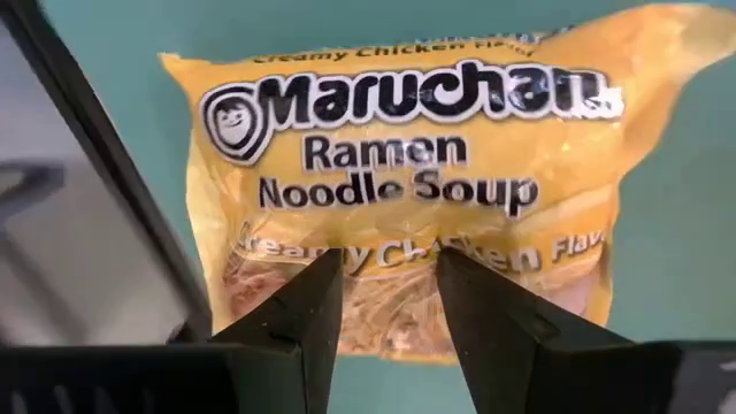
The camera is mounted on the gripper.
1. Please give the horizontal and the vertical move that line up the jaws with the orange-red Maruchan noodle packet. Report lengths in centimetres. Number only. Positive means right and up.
-0.5, 3.6
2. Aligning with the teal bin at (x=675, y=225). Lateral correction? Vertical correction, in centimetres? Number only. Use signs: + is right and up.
9.1, 0.7
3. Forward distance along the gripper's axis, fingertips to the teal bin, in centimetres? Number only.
1.7
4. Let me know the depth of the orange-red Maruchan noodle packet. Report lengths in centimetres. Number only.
9.1
